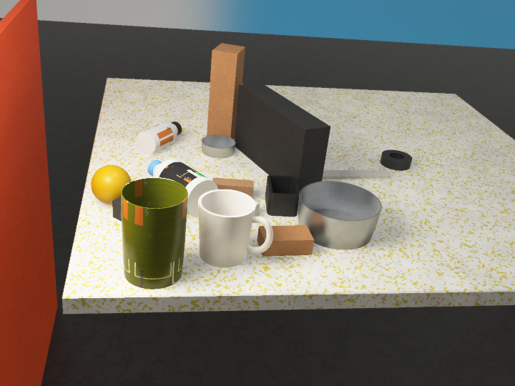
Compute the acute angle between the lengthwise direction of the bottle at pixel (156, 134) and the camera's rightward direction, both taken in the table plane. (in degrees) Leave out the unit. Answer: 62
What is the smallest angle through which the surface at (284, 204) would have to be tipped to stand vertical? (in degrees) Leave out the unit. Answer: 0
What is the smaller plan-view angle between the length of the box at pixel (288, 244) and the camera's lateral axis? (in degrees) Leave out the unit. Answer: 11
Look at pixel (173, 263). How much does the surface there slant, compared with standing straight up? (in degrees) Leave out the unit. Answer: 2
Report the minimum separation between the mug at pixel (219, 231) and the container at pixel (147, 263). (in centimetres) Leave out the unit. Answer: 2.8
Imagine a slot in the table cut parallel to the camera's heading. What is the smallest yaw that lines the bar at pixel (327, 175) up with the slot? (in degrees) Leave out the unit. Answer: 75
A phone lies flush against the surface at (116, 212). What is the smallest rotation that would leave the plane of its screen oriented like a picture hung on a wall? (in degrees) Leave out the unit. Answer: 0
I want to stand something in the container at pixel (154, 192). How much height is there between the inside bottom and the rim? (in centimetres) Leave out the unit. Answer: 12.5
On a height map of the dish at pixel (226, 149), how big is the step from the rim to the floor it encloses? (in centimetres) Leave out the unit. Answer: 2.1
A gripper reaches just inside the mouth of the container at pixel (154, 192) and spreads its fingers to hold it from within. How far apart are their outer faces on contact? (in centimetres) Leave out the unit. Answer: 8.6
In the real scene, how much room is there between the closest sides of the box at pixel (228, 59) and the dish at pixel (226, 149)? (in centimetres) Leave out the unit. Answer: 0.8
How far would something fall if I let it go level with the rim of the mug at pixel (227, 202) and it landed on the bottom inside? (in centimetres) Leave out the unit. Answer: 8.6
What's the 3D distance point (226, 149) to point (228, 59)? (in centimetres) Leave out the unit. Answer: 18.0
